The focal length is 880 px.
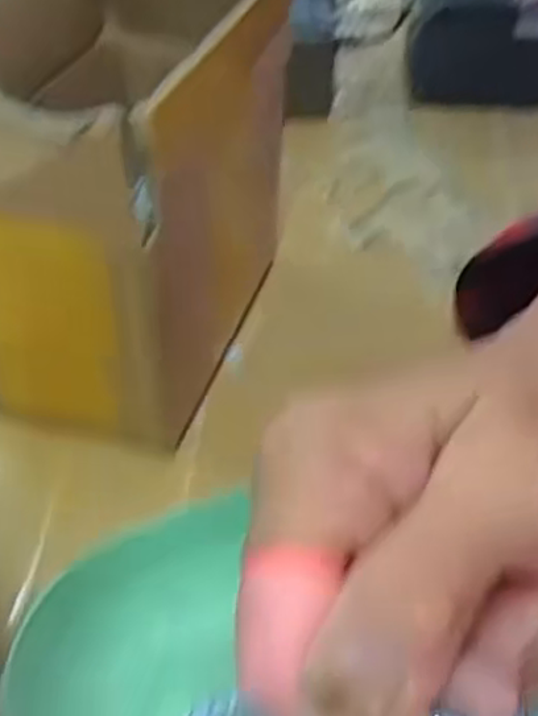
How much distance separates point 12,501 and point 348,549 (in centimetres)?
16.3

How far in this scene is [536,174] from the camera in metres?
0.458

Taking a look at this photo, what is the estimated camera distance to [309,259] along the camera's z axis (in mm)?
392

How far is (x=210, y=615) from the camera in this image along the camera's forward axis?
245 millimetres

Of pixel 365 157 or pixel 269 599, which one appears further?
pixel 365 157

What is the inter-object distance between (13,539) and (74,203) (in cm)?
12.1

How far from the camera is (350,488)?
0.560ft

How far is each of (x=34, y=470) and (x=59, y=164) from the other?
0.119 meters

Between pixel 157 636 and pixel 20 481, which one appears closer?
pixel 157 636

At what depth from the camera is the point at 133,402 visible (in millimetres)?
291

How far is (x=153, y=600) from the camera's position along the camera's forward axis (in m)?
0.239

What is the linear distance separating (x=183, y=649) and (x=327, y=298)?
179 millimetres

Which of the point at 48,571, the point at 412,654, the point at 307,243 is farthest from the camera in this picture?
the point at 307,243

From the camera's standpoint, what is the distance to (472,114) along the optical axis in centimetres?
48.8

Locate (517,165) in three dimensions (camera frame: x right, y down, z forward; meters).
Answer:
(0.128, -0.099, 0.460)

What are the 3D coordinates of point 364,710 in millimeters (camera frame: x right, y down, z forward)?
(16, 60, 147)

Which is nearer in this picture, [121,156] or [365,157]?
[121,156]

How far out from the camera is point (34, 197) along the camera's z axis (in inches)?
9.24

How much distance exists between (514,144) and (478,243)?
0.310 ft

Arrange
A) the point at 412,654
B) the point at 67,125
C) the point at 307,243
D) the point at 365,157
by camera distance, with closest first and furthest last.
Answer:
the point at 412,654 → the point at 67,125 → the point at 307,243 → the point at 365,157

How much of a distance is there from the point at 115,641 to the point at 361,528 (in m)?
0.095

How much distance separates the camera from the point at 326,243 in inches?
15.84

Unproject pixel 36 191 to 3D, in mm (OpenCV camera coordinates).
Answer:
(-62, -44, 233)
